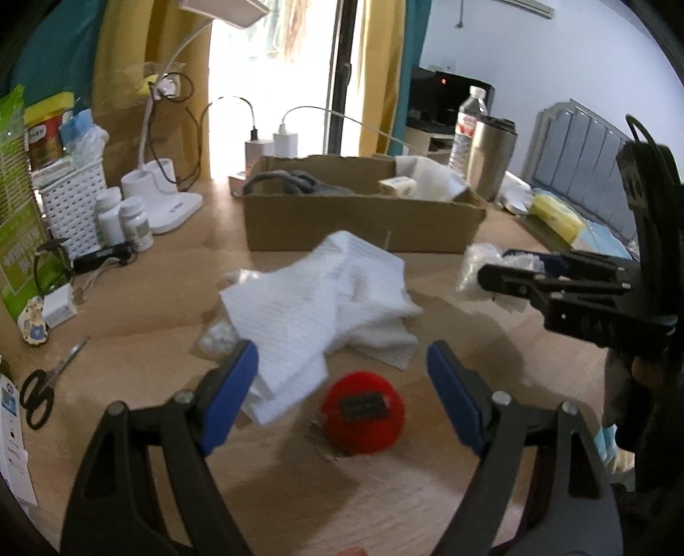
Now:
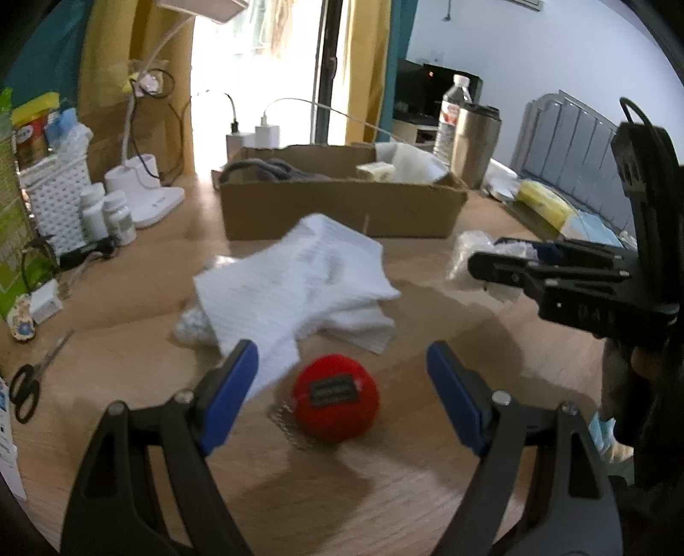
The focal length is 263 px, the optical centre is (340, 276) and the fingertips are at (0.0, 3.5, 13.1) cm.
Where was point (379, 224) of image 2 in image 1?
[400, 240]
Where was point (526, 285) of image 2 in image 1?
[533, 298]
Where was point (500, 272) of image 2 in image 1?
[509, 284]
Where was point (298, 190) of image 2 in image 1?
[323, 204]
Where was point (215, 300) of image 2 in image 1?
[244, 315]
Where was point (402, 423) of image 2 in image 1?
[424, 436]
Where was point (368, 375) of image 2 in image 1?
[394, 391]
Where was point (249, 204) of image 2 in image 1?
[274, 216]
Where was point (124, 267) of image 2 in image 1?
[142, 274]
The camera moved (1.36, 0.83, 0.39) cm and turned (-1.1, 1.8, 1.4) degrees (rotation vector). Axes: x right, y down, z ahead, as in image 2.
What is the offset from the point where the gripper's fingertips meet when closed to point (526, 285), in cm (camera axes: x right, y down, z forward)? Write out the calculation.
In image 1: (533, 298)
Lens distortion: too large to triangulate
Depth ~ 11.7 cm
Right of the camera ~ 10.2 cm
Down from the camera ~ 0.5 cm
Offset = (right, down, depth) - fingertips = (10.2, 0.5, 11.7) - (0.0, 3.5, 13.1) = (10.2, -3.0, -1.4) cm
Is that point where the fingertips would close? no
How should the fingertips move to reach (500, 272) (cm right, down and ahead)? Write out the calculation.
In image 1: (509, 284)
Lens distortion: too large to triangulate
Depth ~ 13.4 cm
Right of the camera ~ 9.5 cm
Down from the camera ~ -0.2 cm
Offset = (right, down, depth) - fingertips = (9.5, -0.2, 13.4) - (0.0, 3.5, 13.1) = (9.5, -3.7, 0.3) cm
Is that point where the fingertips would close? no
